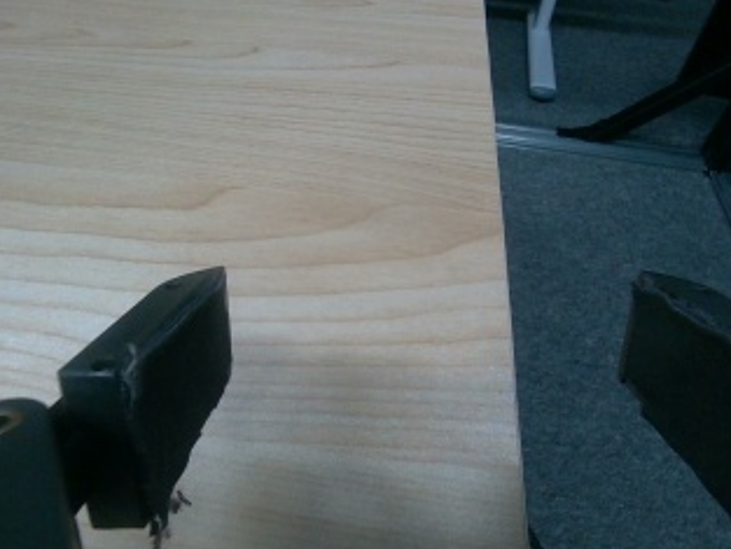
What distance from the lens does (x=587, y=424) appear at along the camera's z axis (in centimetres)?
75.4

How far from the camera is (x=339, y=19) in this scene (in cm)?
27.4

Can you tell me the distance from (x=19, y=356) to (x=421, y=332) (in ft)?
0.352

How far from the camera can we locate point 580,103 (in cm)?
127.8

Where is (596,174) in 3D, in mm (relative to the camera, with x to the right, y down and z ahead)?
(531, -230, 1151)

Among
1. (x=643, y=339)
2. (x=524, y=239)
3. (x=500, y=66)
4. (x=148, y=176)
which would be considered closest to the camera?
(x=643, y=339)

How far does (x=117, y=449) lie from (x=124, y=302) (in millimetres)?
90

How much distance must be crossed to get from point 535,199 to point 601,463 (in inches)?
22.26

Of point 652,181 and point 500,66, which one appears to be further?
point 500,66

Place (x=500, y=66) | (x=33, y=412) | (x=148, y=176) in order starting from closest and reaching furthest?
(x=33, y=412)
(x=148, y=176)
(x=500, y=66)

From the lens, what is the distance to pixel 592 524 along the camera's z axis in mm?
663

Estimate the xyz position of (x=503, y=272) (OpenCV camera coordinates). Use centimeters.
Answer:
(4.4, -0.1, 16.2)

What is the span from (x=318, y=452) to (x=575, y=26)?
71.27 inches

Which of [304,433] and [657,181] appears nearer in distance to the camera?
[304,433]

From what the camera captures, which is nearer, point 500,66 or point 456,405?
point 456,405

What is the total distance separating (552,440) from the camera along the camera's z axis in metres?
0.736

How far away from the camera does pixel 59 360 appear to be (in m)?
0.134

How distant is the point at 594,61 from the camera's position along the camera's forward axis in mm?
1434

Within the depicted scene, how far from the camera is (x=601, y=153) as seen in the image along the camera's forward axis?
1.201 metres

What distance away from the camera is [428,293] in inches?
6.08

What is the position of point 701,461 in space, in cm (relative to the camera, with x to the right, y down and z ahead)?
(5.0, 2.8, 7.5)

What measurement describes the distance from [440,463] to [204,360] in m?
0.065

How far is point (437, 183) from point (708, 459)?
0.133 meters
